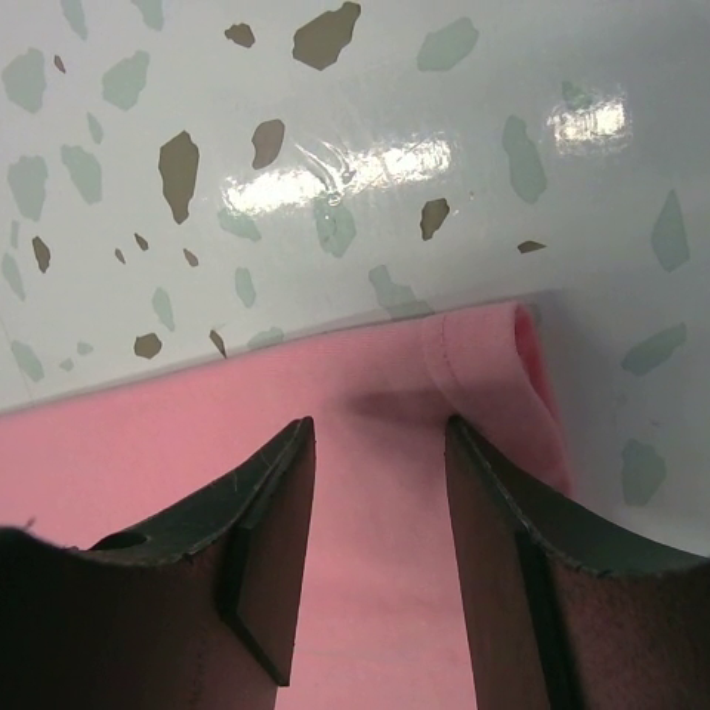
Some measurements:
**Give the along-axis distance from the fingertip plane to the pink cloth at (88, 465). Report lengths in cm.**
Approx. 3.4 cm

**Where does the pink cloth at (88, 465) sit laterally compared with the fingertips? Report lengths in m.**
Left: 0.117 m

